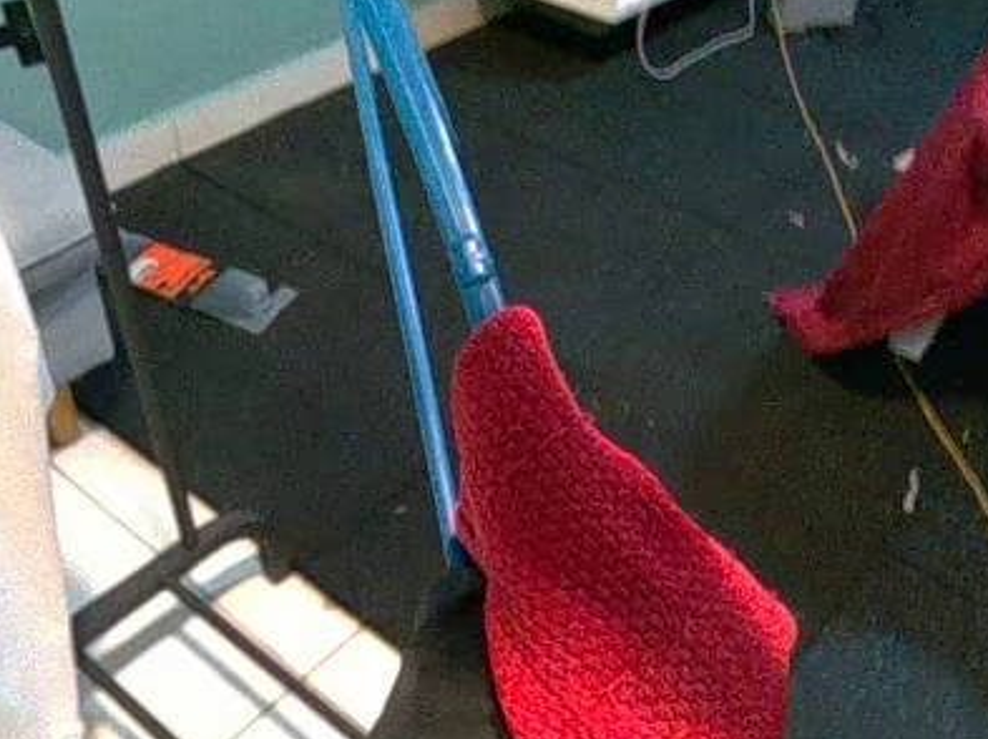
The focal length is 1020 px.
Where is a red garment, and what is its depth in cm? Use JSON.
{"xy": [637, 647], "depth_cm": 6.5}
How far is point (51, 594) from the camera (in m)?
0.752
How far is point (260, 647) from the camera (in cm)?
99.1
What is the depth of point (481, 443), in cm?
7.3
